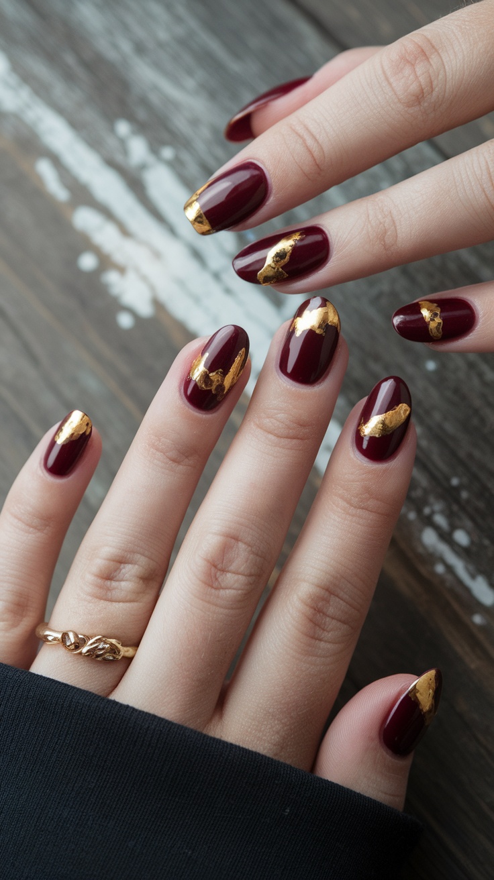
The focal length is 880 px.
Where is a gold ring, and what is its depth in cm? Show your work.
Pixel: (85, 643)
Opposite edges: (36, 632), (133, 654)
Size in the image = √((133 - 36)² + (654 - 632)²) = 99 px
Real size ≈ 2.0 cm
Distance from the camera = focal length × real size / size in the image = 880 × 2.0 / 99 = 17.8 cm
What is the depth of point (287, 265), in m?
0.171
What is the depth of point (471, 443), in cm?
20.1
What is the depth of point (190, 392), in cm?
17.3
